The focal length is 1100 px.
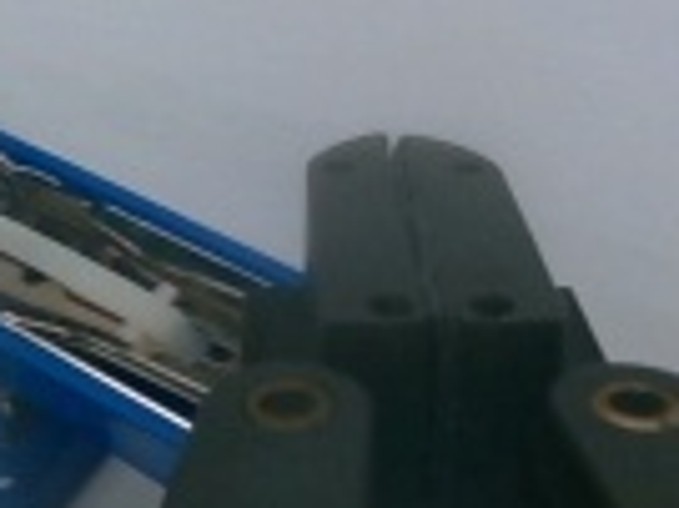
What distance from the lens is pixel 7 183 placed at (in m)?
0.131

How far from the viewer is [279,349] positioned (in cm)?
8.2

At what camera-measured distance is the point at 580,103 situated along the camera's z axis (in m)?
0.195

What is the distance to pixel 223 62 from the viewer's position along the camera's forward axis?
19.3 cm

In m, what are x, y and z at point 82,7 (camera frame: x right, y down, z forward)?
(-0.048, -0.046, 0.199)

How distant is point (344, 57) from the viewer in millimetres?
197

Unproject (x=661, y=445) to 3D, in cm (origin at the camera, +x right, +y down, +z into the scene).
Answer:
(1.9, 1.1, 6.7)

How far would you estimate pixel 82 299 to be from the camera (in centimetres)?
12.2

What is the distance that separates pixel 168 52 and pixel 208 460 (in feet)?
0.455

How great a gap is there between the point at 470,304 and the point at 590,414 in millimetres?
15

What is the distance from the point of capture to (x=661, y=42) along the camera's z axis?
0.207 meters

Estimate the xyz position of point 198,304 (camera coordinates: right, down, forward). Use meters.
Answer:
(-0.015, 0.005, 0.119)

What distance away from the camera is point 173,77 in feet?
0.623

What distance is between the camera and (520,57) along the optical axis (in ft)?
0.659
